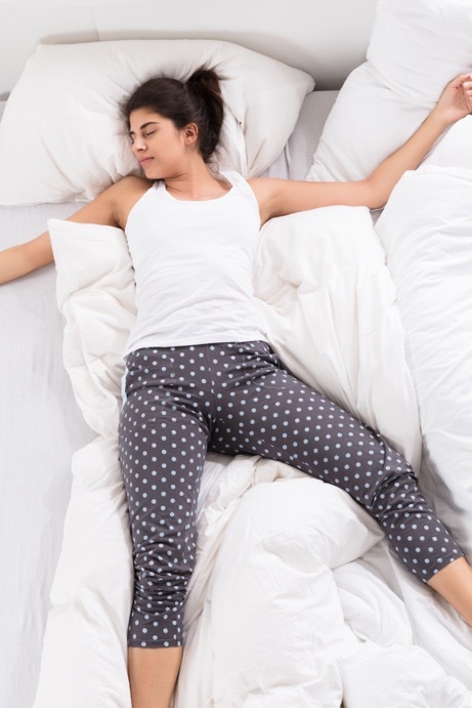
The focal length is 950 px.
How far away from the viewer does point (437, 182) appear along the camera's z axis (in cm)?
177

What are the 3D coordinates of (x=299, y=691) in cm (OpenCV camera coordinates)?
(9, 50, 140)

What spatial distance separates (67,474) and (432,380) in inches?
27.4

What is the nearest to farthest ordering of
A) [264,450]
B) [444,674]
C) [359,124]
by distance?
[444,674]
[264,450]
[359,124]

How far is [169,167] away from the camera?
1899 mm

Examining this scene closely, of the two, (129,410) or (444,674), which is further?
(129,410)

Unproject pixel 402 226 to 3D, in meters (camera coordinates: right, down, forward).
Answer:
(0.31, -0.24, 1.78)

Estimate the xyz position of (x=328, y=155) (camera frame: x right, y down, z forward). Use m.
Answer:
(0.19, -0.42, 2.01)

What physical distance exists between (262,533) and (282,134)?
925 millimetres

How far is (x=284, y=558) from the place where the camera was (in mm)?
1487

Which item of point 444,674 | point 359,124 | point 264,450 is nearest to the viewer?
point 444,674

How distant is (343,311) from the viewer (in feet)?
5.65

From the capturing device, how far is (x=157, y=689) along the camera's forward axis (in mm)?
1504

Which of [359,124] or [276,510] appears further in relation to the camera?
[359,124]

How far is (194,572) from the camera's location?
5.24 feet

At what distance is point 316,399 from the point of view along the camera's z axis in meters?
1.69

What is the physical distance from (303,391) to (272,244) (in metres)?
0.33

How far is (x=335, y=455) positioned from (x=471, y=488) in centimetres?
23

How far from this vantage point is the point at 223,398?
1689 millimetres

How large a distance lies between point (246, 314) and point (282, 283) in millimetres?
125

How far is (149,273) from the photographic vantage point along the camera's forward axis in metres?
1.81

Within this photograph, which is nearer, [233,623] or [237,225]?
[233,623]

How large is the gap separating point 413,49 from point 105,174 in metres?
0.67
